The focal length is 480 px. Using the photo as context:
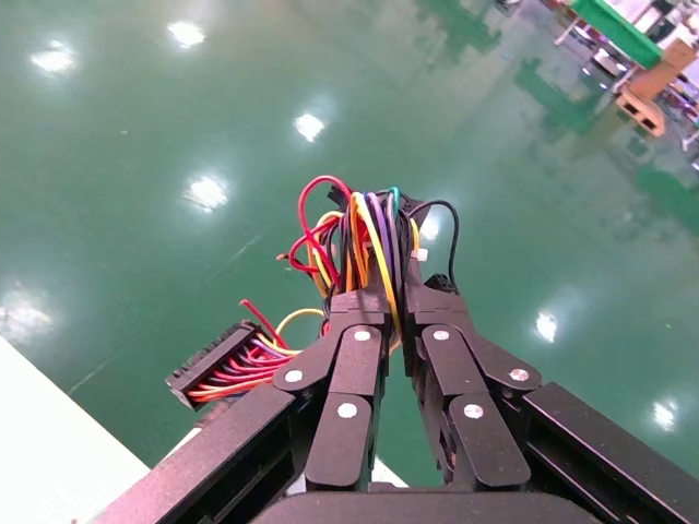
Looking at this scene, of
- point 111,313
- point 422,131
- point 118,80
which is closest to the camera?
point 111,313

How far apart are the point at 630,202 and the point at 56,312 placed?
2900mm

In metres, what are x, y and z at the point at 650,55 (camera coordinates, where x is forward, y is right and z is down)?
(3.299, 2.129, -1.465)

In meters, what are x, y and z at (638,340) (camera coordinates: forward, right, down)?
(2.067, 1.285, 0.348)

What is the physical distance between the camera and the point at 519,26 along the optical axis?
3.635 metres

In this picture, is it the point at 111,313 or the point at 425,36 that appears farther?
the point at 425,36

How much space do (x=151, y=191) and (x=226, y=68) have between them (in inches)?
29.34

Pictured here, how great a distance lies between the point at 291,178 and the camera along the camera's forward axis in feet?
5.723

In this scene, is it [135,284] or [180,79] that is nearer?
[135,284]

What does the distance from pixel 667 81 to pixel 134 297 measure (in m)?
3.769

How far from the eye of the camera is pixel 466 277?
1836mm

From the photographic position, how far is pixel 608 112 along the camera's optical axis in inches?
134.12

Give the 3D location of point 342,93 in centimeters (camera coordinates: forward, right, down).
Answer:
(217.4, -3.1, -76.7)

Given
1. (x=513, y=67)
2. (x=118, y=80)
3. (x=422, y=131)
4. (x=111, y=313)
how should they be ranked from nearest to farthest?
(x=111, y=313) < (x=118, y=80) < (x=422, y=131) < (x=513, y=67)

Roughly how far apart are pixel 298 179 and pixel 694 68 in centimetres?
362.8

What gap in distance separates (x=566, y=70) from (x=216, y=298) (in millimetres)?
3347

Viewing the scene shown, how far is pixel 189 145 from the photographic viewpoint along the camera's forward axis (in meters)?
1.633

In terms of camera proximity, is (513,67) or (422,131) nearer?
(422,131)

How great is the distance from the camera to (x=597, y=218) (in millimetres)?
2507

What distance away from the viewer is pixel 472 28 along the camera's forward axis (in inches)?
126.62

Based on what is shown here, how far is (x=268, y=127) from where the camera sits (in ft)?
6.054

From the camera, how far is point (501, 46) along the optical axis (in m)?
3.262

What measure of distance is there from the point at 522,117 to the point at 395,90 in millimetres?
897
